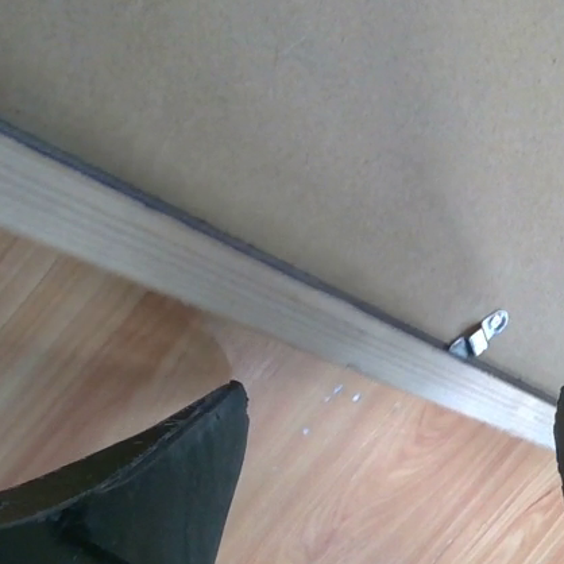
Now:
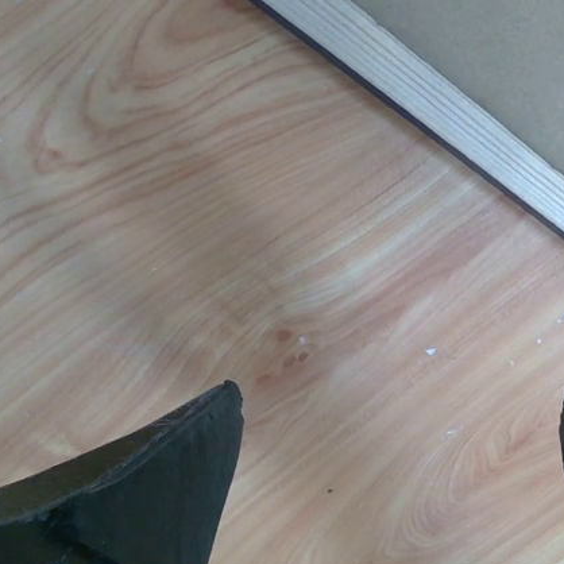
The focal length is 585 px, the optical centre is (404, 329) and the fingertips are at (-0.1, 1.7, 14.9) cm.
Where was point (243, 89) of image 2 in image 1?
out of view
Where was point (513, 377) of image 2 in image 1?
[286, 480]
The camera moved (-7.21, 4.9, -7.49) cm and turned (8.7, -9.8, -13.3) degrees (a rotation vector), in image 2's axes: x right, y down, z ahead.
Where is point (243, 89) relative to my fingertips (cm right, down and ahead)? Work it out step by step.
Match in image 1: out of view, so can't triangulate
Depth ≈ 18.4 cm
Right of the camera = (x - centre x) * depth / focal length = (243 - 404) * 18.4 / 585 = -5.1 cm
Down from the camera = (y - centre y) * depth / focal length = (89 - 329) * 18.4 / 585 = -7.5 cm
Offset = (right, down, depth) - fingertips = (-5.1, -7.5, 18.4) - (-0.1, 1.7, 14.9) = (-5.0, -9.2, 3.5) cm
If I closed now, would that point be between the fingertips? no
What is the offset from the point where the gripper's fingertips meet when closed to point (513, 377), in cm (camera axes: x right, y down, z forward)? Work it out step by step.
Match in image 1: (286, 480)
Lens distortion: small
Without the rotation = (286, 480) rotated by (-8.7, 9.8, 13.3) degrees = (341, 553)
Disparity in y = 553 - 377 = 176 px
Pixels from centre = 553 - 329 = 224 px
Depth = (focal length * move down - pixels from centre * move ahead) / disparity = (585 * 4.9 - 224 * (-7.49)) / 176 = (2866.5 - (-1677.76)) / 176 = 4544.26 / 176 = 25.8 cm
Right of the camera = (x - centre x) * depth / focal length = (513 - 404) * 25.8 / 585 = 4.8 cm
Down from the camera = (y - centre y) * depth / focal length = (377 - 329) * 25.8 / 585 = 2.1 cm
Offset = (right, down, depth) - fingertips = (4.8, 2.1, 25.8) - (-0.1, 1.7, 14.9) = (4.9, 0.4, 10.9) cm
If I closed now, would that point be between the fingertips? no
